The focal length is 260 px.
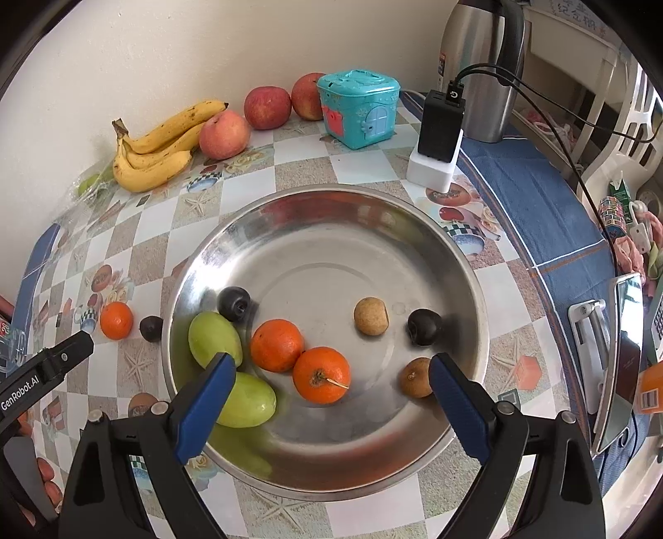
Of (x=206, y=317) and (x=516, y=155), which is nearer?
(x=206, y=317)

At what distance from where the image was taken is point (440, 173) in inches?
8.72

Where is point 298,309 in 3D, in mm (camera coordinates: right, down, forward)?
(-25, 19, 198)

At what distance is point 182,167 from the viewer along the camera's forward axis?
29.1 centimetres

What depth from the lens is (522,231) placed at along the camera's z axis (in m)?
0.210

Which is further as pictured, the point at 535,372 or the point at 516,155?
the point at 516,155

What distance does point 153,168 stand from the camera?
0.278 m

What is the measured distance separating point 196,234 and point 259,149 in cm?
15.2

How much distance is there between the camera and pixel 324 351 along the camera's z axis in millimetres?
153

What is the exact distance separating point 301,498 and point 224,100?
52.7 centimetres

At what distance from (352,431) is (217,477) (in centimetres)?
11.4

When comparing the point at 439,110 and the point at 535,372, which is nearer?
the point at 535,372

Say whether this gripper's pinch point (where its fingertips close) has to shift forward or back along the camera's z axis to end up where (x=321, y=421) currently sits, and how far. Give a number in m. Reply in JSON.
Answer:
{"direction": "forward", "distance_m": 0.029}

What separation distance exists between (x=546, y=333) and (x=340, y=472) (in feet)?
0.663

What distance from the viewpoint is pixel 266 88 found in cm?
28.9

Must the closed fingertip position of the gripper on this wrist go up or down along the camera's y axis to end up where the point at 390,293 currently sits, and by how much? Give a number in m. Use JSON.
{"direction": "up", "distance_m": 0.030}

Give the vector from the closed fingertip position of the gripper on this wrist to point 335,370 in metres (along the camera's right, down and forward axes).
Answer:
(0.002, 0.014, 0.016)

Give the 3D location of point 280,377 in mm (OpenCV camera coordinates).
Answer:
(-37, 68, 175)

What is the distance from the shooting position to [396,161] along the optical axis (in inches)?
10.52

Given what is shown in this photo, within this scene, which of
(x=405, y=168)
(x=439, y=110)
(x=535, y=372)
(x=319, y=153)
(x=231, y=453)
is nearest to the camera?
(x=231, y=453)

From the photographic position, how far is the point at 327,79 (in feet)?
0.733

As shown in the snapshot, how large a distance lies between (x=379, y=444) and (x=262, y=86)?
1.657ft

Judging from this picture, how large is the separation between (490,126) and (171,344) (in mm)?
462

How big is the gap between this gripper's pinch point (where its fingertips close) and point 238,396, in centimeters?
6.6

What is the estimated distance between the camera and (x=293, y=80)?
12.93 inches

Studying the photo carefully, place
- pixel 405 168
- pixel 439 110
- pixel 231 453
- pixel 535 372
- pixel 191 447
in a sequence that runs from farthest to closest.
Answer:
1. pixel 405 168
2. pixel 439 110
3. pixel 535 372
4. pixel 231 453
5. pixel 191 447

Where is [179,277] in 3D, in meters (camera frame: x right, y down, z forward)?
(-0.124, -0.007, 0.184)
